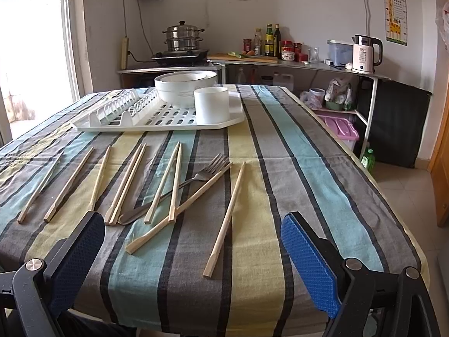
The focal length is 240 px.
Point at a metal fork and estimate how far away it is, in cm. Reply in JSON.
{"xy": [219, 161], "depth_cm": 34.6}
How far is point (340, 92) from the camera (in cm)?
146.2
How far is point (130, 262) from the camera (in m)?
0.19
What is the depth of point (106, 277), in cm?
17.3
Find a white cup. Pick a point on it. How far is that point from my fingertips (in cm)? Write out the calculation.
Where the fingertips would meet: at (192, 215), depth ≈ 12.9 cm
White cup: at (210, 100), depth ≈ 43.3 cm
Ahead = object depth − fingertip depth = 43.3 − 12.9 = 30.4 cm
Right of the fingertips ≈ 3.6 cm
Down from the fingertips ≈ -12.8 cm
Straight-line distance = √(ahead² + right² + down²) = √(30.4² + 3.6² + (-12.8)²) = 33.2 cm
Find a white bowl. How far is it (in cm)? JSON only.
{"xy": [176, 88], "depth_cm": 52.3}
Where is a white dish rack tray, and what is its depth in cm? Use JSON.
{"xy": [158, 118], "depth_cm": 51.8}
